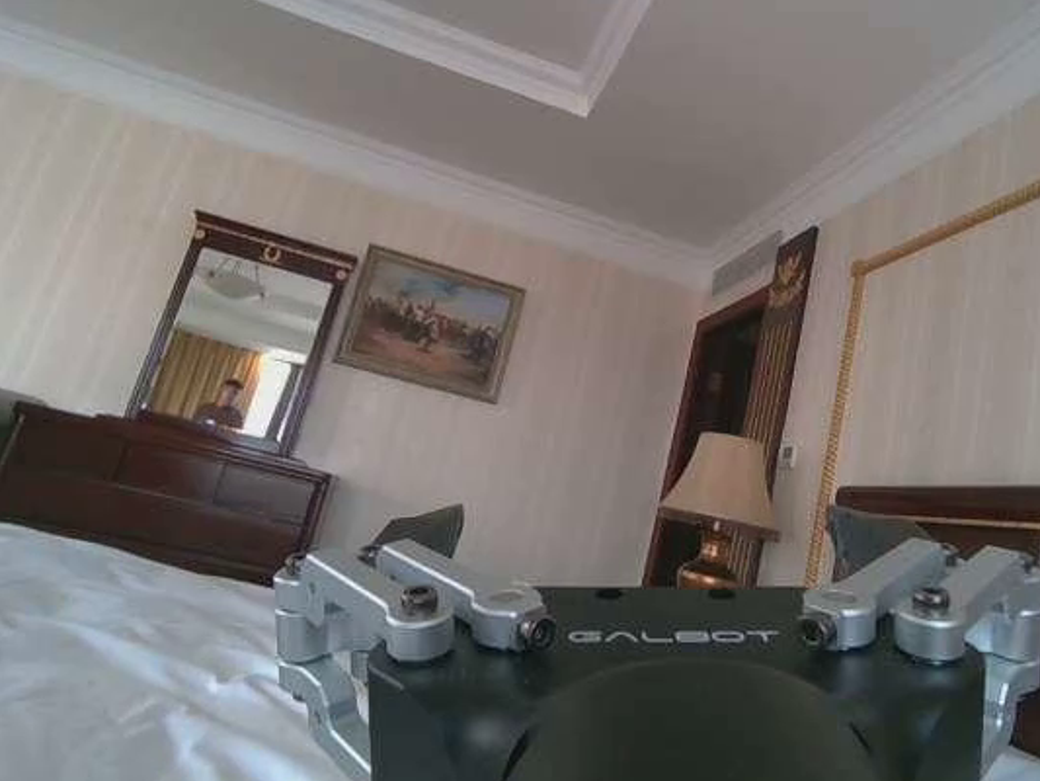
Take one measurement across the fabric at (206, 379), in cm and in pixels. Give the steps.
Actual size ~ 32.0 cm
Edges: (198, 409), (218, 340)
Apparent size = sqrt((218 - 198)**2 + (409 - 340)**2) = 72 px
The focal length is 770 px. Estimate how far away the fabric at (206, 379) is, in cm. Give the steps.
Distance from the camera = focal length * actual size / apparent size = 770 * 32.0 / 72 = 342.2 cm
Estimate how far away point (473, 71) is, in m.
2.994
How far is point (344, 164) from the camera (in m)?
3.763
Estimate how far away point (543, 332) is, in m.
3.910
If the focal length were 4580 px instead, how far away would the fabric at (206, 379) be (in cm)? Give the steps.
Distance from the camera = focal length * actual size / apparent size = 4580 * 32.0 / 72 = 2035.6 cm
